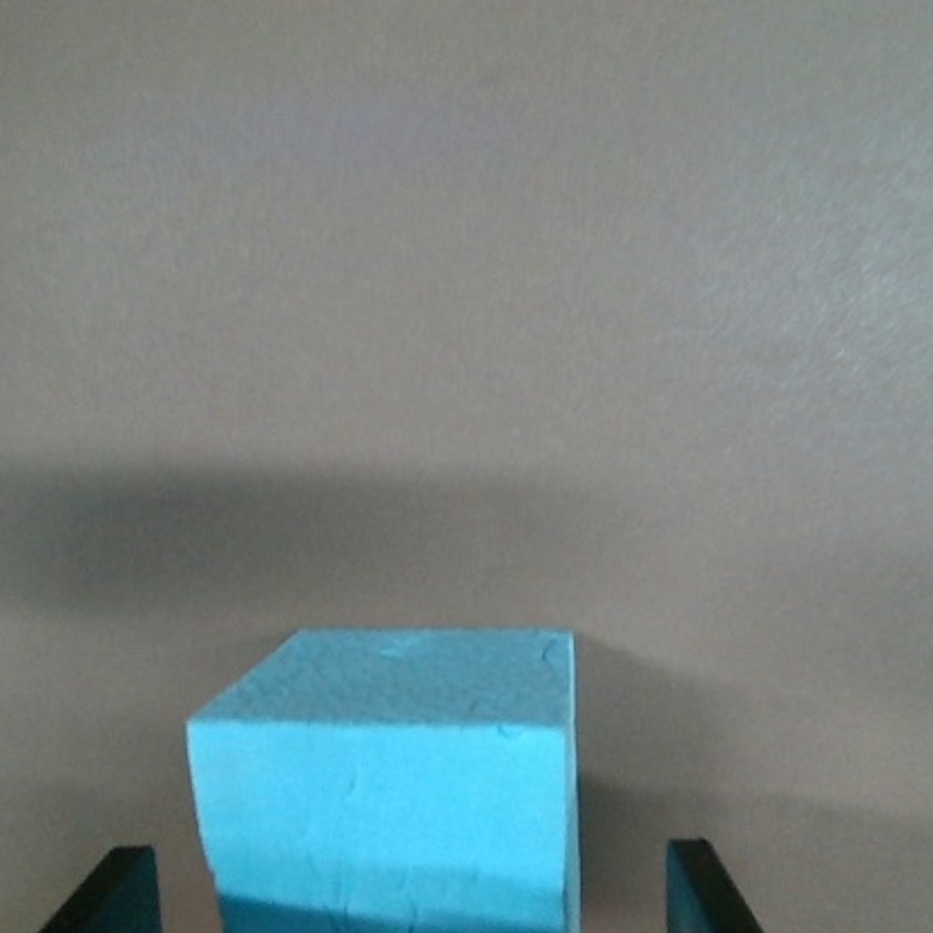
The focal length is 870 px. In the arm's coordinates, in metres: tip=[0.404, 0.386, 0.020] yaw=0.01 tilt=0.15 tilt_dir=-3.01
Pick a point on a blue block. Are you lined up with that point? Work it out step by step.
Blue block: pixel (385, 775)
Going straight down, the gripper lands at: (414, 853)
Gap right in the image ≈ 0.003 m
Gap up in the image ≈ 0.029 m
Image right, in the arm's axes = (cos(yaw), sin(yaw)) = (cos(0.01), sin(0.01)) = (1.000, 0.010)
Image up, in the arm's axes = (-sin(yaw), cos(yaw)) = (-0.010, 1.000)
Move = gap right × image right + gap up × image up = 0.003 × (1.000, 0.010) + 0.029 × (-0.010, 1.000) = (0.003, 0.029) m
New position = tip + move = (0.404, 0.386) + (0.003, 0.029) = (0.407, 0.415) m
Distance to move = √(0.003² + 0.029²) = 0.029 m
Lined up (within 0.02 m)? 0.029 ≥ 0.02, so no
